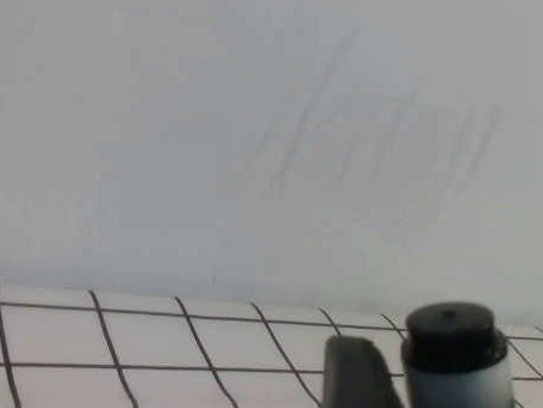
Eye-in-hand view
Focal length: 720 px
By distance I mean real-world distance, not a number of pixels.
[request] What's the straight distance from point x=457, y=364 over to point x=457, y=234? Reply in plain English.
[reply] The straight-line distance between point x=457, y=364 and point x=457, y=234 is 14.1 inches.
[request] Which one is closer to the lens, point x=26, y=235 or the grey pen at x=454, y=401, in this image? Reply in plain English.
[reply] Depth-wise, of point x=26, y=235 and the grey pen at x=454, y=401, the nearer is the grey pen at x=454, y=401.
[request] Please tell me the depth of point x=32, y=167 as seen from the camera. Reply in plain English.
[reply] Relative to the camera, point x=32, y=167 sits at a depth of 12.7 inches.
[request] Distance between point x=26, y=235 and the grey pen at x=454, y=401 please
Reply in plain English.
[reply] The grey pen at x=454, y=401 lies at a distance from point x=26, y=235 of about 10.5 inches.
